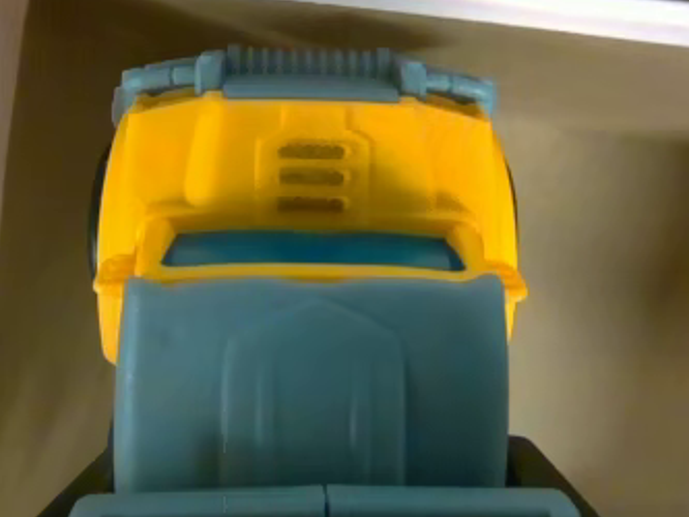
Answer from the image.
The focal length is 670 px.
Relative to the camera, point [646, 284] sits at a depth of 19 cm.
Relative to the camera, point [590, 197] sits at a depth of 19 cm.
Relative to the camera, point [313, 344] sits at a depth of 7 cm.
Relative to the camera, point [125, 261] sits at a depth of 8 cm.
